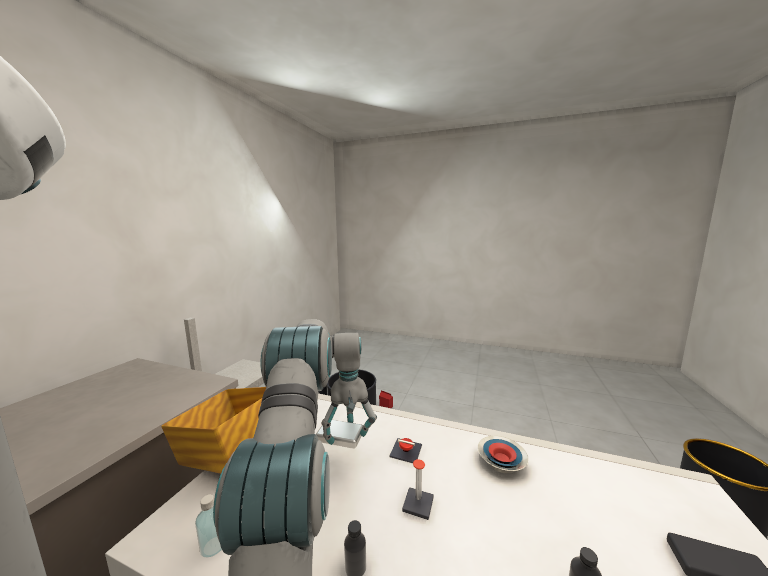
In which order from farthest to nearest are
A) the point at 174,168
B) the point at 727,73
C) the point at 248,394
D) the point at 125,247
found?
the point at 727,73 → the point at 174,168 → the point at 125,247 → the point at 248,394

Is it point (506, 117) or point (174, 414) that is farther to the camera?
point (506, 117)

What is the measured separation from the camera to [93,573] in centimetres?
102.6

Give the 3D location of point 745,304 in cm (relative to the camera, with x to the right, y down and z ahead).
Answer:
(297.4, 13.6, 244.4)

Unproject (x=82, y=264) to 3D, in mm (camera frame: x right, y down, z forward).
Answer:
(-1676, -131, 1651)

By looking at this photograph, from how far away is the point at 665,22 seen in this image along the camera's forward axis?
5.779ft

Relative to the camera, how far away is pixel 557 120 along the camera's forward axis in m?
3.246

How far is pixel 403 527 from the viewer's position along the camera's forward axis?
0.794 m

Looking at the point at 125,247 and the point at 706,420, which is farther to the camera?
the point at 706,420

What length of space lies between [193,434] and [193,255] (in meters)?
1.715

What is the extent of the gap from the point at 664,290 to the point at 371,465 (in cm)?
381.9

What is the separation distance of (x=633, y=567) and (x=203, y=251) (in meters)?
2.757

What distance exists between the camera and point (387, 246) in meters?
4.182

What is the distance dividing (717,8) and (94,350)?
4.021 m

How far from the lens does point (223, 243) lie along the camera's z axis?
8.225 feet

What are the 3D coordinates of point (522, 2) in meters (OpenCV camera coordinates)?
(0.744, -1.534, 1.597)

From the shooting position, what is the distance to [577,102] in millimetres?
2882

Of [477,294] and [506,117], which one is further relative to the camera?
[477,294]

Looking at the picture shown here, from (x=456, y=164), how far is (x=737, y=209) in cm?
258.0

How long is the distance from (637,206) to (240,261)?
13.320 ft

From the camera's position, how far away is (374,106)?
294.2 centimetres

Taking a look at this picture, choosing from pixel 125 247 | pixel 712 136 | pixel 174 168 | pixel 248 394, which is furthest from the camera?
pixel 712 136

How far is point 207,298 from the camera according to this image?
2396mm
